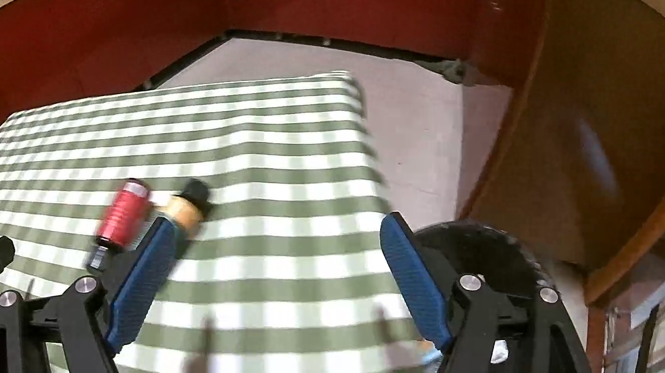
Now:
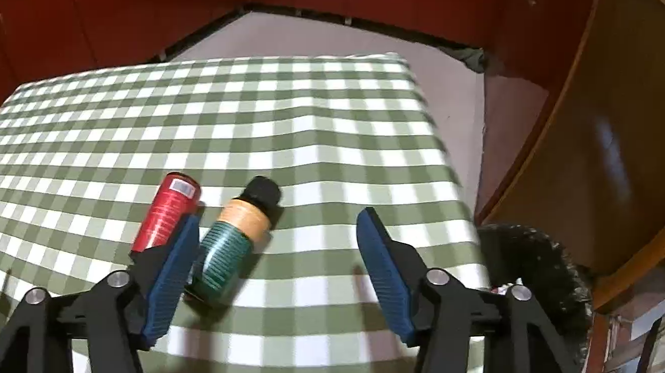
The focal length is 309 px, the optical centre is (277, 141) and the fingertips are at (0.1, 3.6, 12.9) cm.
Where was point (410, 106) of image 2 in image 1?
[342, 117]
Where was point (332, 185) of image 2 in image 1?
[258, 186]
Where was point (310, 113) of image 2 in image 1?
[248, 128]
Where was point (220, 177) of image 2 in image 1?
[169, 183]
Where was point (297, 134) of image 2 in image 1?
[234, 146]
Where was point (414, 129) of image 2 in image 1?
[341, 137]
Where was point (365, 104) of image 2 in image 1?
[300, 118]
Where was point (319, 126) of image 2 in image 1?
[254, 139]
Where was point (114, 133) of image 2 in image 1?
[91, 152]
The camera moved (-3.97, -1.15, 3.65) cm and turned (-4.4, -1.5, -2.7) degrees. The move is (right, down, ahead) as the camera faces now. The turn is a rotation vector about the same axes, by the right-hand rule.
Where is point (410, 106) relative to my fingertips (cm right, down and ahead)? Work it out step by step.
In image 1: (342, 117)
Lens distortion: too large to triangulate
Depth: about 22.7 cm
Right of the camera: about 10.5 cm
Down from the camera: about -2.8 cm
Offset = (right, down, depth) - fingertips = (10.5, -2.8, 22.7) - (0.1, 3.6, 12.9) = (10.4, -6.4, 9.8) cm
Between the fingers? no
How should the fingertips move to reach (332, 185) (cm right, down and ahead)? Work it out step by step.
In image 1: (258, 186)
Lens distortion: small
Without the rotation = (258, 186) rotated by (4.4, 1.5, 2.7) degrees = (265, 161)
Parallax in x = 265 - 332 = -67 px
Pixels from centre = 265 - 277 = -12 px
Depth = (focal length * move right - pixels from centre * move ahead) / parallax = (309 * (-3.97) - (-12) * 3.65) / (-67) = (-1226.73 - (-43.8)) / (-67) = -1182.93 / (-67) = 17.7 cm
Right of the camera = (x - centre x) * depth / focal length = (332 - 277) * 17.7 / 309 = 3.2 cm
Down from the camera = (y - centre y) * depth / focal length = (185 - 141) * 17.7 / 309 = 2.5 cm
Offset = (right, down, depth) - fingertips = (3.2, 2.5, 17.7) - (0.1, 3.6, 12.9) = (3.1, -1.1, 4.8) cm
Between the fingers? no
